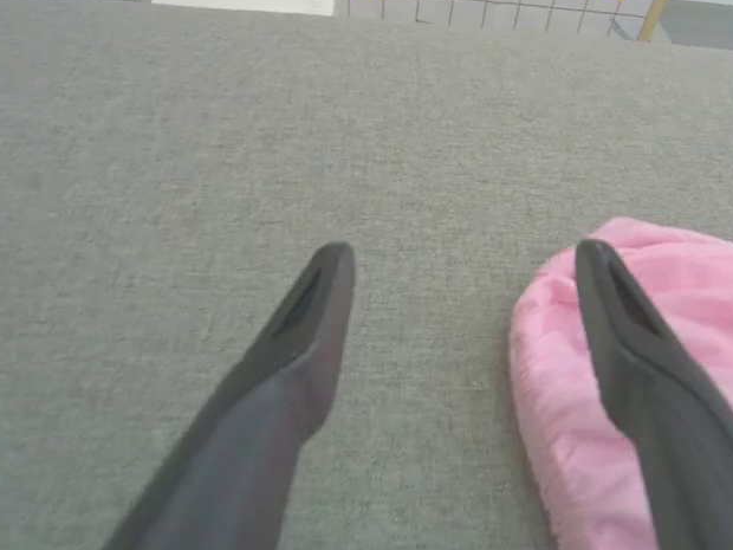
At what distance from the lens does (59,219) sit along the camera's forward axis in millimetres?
212

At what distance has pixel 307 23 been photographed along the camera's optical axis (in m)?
0.312

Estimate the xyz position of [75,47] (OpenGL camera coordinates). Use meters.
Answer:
(-0.140, 0.110, -0.284)

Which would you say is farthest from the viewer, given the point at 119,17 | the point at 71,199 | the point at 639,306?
the point at 119,17

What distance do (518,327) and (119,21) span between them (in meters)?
0.263

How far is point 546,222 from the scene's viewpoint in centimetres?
21.5

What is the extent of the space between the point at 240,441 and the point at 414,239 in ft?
0.466

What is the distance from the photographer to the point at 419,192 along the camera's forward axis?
223 mm

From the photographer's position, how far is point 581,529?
140 mm

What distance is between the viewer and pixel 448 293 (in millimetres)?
194

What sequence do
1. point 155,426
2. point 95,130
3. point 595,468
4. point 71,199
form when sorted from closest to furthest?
point 595,468, point 155,426, point 71,199, point 95,130

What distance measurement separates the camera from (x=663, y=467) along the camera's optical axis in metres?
0.068

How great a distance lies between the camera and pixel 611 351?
0.082 meters

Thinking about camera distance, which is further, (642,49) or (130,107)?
(642,49)

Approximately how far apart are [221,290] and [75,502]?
69mm

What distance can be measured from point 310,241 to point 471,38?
17.7 centimetres

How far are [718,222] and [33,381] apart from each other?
0.244m

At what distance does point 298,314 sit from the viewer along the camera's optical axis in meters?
0.093

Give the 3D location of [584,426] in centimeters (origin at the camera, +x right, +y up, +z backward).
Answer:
(5.7, -4.0, -15.0)

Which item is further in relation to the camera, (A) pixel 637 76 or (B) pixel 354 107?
(A) pixel 637 76

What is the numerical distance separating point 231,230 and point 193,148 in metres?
0.048

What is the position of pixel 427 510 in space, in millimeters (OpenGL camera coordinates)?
(16, -61, -155)

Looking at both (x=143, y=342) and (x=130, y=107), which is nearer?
(x=143, y=342)
